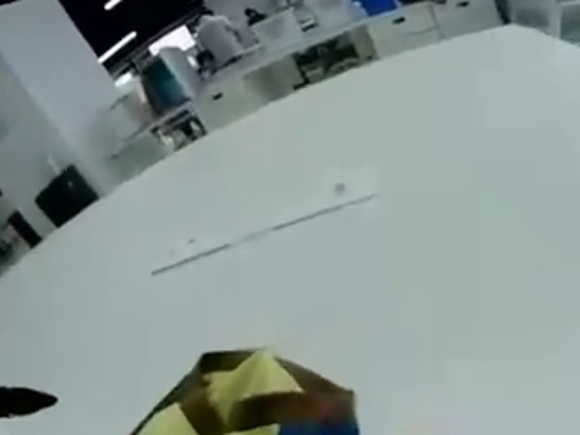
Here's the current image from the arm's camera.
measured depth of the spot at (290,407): 7.0 in
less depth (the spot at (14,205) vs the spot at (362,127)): the spot at (362,127)
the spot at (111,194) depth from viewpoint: 42.2 in
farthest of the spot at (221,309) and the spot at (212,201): the spot at (212,201)
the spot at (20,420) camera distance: 13.8 in
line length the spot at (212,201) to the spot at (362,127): 9.8 in
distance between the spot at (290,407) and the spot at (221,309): 6.6 in
